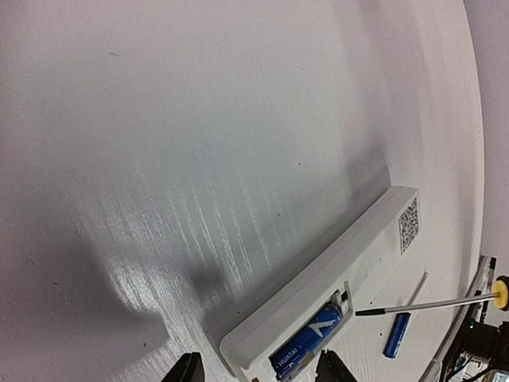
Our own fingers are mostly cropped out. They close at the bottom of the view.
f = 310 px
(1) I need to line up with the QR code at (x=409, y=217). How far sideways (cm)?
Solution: right 9.1 cm
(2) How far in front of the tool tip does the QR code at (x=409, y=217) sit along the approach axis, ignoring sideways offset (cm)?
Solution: 9.0 cm
